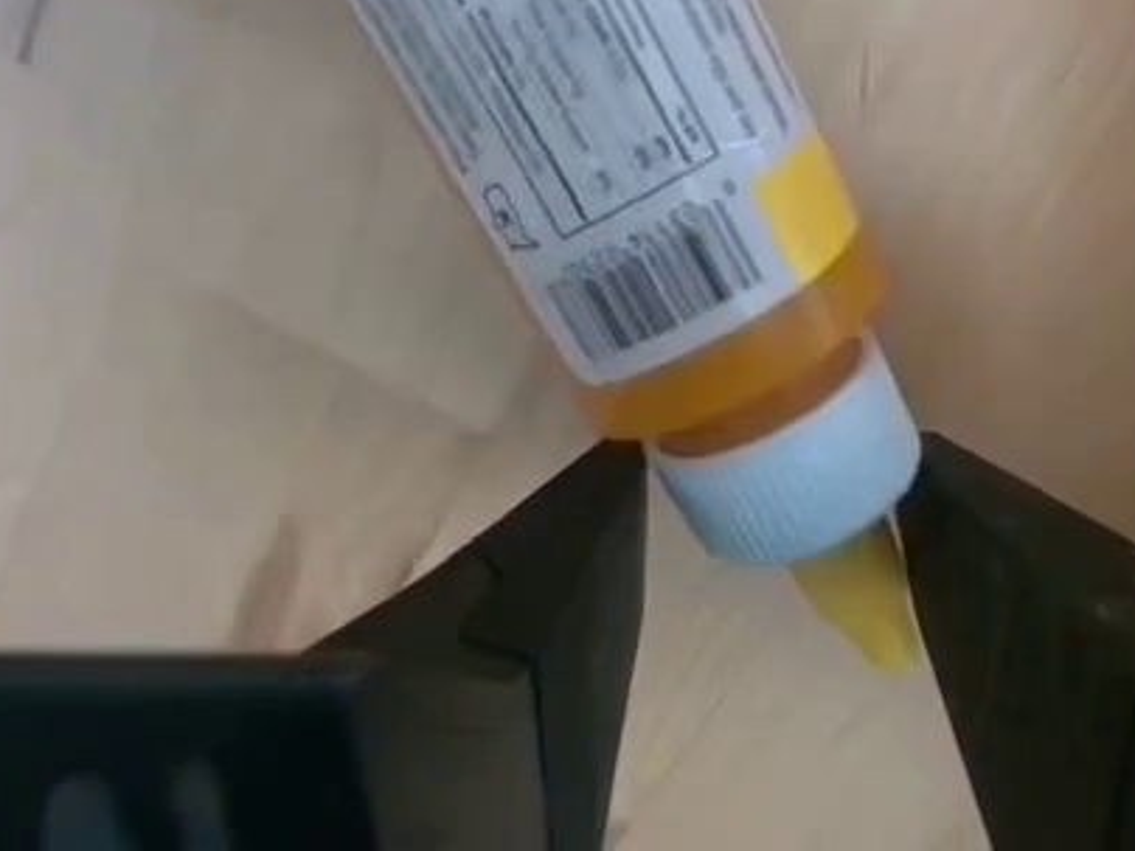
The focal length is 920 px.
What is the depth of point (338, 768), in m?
0.036
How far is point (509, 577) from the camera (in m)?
0.071
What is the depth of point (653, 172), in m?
0.077
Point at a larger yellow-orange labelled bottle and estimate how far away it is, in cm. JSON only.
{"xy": [599, 94], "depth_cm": 7.5}
